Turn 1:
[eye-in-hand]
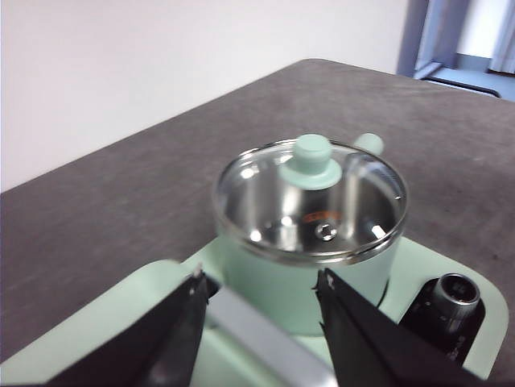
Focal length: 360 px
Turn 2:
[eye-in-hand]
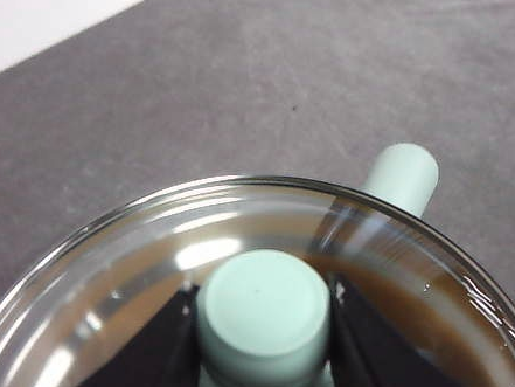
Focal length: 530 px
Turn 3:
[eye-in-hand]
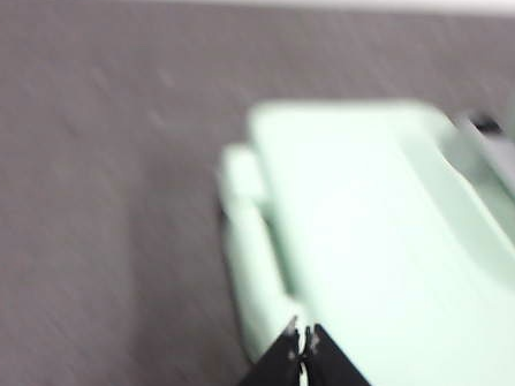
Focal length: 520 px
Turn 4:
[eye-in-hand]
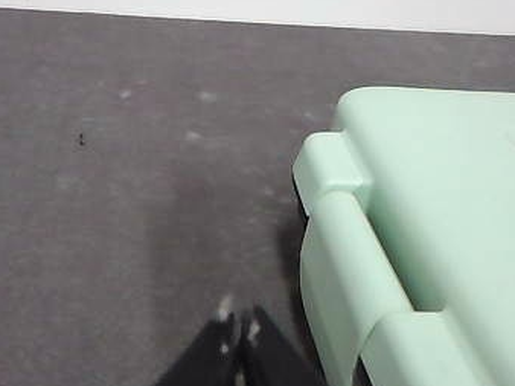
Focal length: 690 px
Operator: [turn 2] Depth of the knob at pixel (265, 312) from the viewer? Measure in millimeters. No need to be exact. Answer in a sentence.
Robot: The estimated depth of the knob at pixel (265, 312) from the camera is 110 millimeters.
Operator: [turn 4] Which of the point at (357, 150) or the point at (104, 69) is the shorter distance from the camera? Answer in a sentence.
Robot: Of the point at (357, 150) and the point at (104, 69), the shallower in depth is the point at (357, 150).
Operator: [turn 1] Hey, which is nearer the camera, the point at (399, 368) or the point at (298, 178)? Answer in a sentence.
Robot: Of the point at (399, 368) and the point at (298, 178), the shallower in depth is the point at (399, 368).
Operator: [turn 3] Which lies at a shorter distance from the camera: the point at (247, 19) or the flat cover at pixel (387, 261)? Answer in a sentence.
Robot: Out of the point at (247, 19) and the flat cover at pixel (387, 261), closest to the camera is the flat cover at pixel (387, 261).
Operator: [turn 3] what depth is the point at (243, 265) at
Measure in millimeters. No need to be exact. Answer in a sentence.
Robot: Along the camera's viewing axis, the point at (243, 265) is 302 millimeters out.
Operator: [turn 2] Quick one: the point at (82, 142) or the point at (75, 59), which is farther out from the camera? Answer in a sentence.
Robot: Between the point at (75, 59) and the point at (82, 142), the one lying at greater depth is the point at (75, 59).
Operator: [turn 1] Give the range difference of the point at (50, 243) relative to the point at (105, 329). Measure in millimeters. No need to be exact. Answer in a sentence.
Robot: Relative to the point at (105, 329), the point at (50, 243) is further back by 206 millimeters.
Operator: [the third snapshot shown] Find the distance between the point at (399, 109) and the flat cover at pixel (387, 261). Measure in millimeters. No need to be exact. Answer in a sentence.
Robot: distance from the point at (399, 109) to the flat cover at pixel (387, 261) is roughly 165 millimeters
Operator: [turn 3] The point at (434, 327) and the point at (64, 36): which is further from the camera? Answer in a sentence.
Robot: Measured from the camera, the farther of the point at (434, 327) and the point at (64, 36) is the point at (64, 36).
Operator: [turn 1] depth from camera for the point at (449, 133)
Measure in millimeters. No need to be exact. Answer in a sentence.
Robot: From the lens, the point at (449, 133) is about 651 millimeters away.
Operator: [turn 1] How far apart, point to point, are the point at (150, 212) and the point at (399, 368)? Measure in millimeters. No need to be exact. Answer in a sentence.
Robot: The point at (150, 212) and the point at (399, 368) are 483 millimeters apart.
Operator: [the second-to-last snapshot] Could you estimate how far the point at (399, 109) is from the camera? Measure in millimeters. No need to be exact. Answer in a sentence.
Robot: The distance from the camera to the point at (399, 109) is 407 millimeters.
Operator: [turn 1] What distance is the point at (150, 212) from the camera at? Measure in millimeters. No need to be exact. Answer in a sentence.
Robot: The distance between the lens and the point at (150, 212) is 515 millimeters.
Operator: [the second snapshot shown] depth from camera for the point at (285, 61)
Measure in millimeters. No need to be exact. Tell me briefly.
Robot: The depth of the point at (285, 61) is 552 millimeters.
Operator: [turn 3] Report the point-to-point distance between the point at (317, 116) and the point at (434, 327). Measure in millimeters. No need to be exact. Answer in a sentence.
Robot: A straight line from the point at (317, 116) to the point at (434, 327) would be 185 millimeters long.
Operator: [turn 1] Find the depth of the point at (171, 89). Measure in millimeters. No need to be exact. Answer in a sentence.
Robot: The camera sees the point at (171, 89) at a depth of 732 millimeters.
